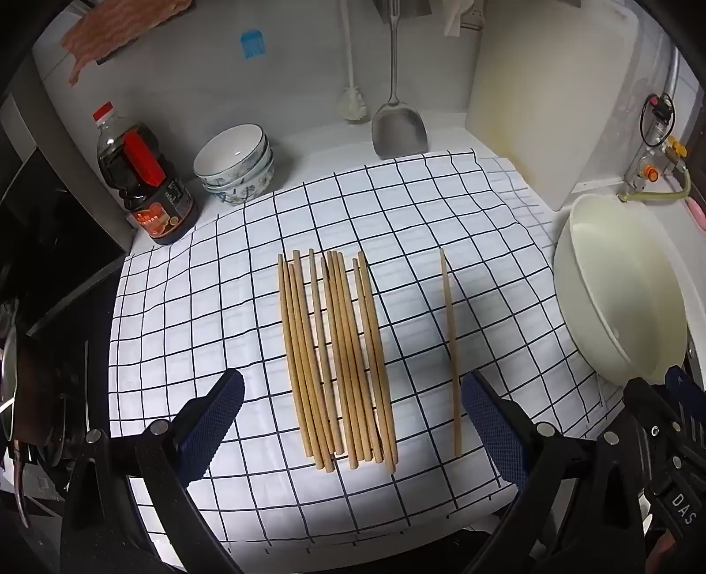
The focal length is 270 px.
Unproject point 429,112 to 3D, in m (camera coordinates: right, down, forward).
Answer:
(0.151, -0.360, 0.429)

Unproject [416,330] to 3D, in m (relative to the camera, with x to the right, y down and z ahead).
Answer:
(0.068, 0.038, 0.279)

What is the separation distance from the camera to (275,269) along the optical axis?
326 mm

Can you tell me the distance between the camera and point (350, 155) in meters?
0.432

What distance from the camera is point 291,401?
0.252 metres

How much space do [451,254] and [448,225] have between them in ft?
0.155

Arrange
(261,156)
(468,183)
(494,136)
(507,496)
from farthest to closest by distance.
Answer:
(494,136)
(468,183)
(261,156)
(507,496)

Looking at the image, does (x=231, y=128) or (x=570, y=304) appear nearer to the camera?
(x=570, y=304)

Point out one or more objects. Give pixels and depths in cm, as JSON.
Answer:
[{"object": "tight bundle mid-cloth", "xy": [346, 360], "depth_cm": 26.7}]

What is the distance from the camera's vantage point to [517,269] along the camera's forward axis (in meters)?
0.301

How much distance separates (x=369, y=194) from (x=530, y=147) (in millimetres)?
298

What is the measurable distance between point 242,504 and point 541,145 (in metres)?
0.630

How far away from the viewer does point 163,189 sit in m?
0.299

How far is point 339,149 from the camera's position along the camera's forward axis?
44.3 cm

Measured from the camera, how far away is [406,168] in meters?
0.373

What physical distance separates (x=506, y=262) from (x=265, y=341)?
309 mm

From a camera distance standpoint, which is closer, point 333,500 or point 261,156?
point 333,500

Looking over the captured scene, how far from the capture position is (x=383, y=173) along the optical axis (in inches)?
14.59
